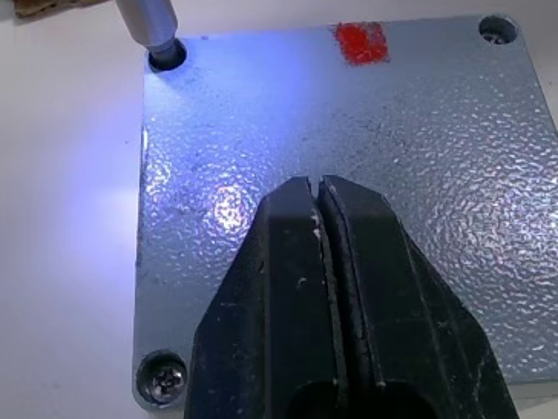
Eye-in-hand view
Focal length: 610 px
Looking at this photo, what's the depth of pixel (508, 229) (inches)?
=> 3.8 inches
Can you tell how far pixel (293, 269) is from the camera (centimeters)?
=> 7.3 centimeters
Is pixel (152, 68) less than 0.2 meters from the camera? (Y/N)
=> Y
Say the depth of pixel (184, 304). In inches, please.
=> 3.4 inches
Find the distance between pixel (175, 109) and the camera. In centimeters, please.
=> 10.5 centimeters
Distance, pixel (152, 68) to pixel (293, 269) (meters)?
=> 0.055 meters
